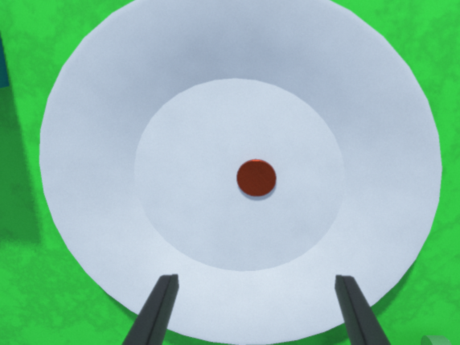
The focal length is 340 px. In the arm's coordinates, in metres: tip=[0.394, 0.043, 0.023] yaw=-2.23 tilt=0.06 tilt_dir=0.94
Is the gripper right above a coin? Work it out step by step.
Coin: pixel (256, 178)
Spot straight below the gripper: (264, 195)
Offset right in the image ≈ -0.004 m
Offset up in the image ≈ 0.012 m
Image right, in the arm's axes = (cos(yaw), sin(yaw)) = (cos(-2.23), sin(-2.23)) = (-0.612, -0.790)
Image up, in the arm's axes = (-sin(yaw), cos(yaw)) = (0.790, -0.612)
Move = offset right × image right + offset up × image up = -0.004 × (-0.612, -0.790) + 0.012 × (0.790, -0.612) = (0.012, -0.004) m
New position = tip + move = (0.394, 0.043) + (0.012, -0.004) = (0.406, 0.039) m
Distance to move = √(0.012² + (-0.004)²) = 0.013 m
Lined up (within 0.02 m)? 0.013 < 0.02, so yes
